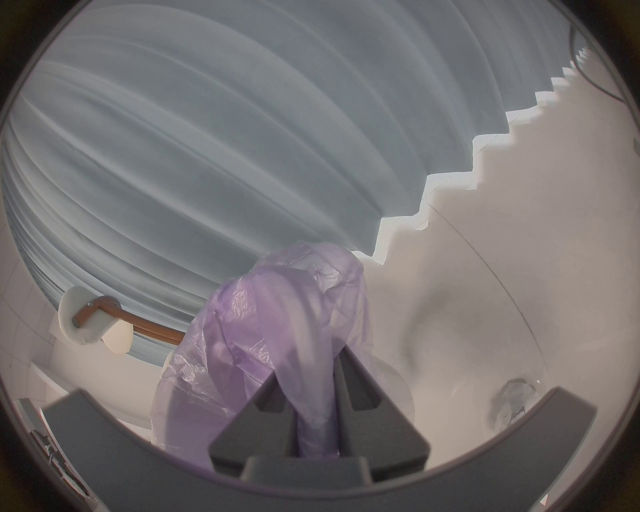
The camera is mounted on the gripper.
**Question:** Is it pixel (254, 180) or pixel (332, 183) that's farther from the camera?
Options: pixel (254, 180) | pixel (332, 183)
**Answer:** pixel (332, 183)

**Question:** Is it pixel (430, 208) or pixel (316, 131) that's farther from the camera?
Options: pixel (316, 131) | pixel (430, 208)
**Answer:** pixel (430, 208)

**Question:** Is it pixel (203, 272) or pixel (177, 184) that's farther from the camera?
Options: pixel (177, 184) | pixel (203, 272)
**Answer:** pixel (203, 272)

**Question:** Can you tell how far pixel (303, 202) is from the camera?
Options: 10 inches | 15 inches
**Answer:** 15 inches

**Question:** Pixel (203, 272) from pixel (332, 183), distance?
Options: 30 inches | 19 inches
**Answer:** 19 inches

